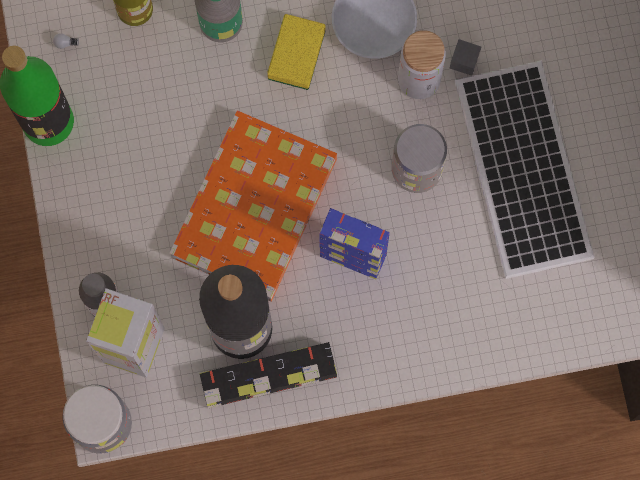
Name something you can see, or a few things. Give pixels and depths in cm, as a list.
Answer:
- bulb (64,41): 272.2 cm
- can (419,158): 258.8 cm

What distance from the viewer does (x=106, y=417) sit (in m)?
2.513

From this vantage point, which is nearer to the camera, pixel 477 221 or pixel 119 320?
pixel 119 320

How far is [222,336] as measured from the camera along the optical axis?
8.113 feet

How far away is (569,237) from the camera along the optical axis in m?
2.661

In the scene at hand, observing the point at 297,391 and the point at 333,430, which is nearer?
the point at 297,391

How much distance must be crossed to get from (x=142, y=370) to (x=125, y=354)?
12.6cm

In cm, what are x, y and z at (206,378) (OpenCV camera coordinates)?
(-15.7, 19.2, 259.4)

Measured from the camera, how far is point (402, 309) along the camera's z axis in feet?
8.708

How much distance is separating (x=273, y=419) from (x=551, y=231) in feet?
1.562

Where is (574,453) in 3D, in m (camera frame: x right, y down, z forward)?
(0.474, 0.398, 3.485)

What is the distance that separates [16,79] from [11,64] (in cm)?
5.2

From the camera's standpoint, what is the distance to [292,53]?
270.7 cm

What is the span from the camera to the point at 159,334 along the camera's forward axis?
261.8cm

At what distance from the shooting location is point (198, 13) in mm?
2662

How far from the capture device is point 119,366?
2.612 metres

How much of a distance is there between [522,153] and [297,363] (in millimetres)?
446

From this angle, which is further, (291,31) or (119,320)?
(291,31)
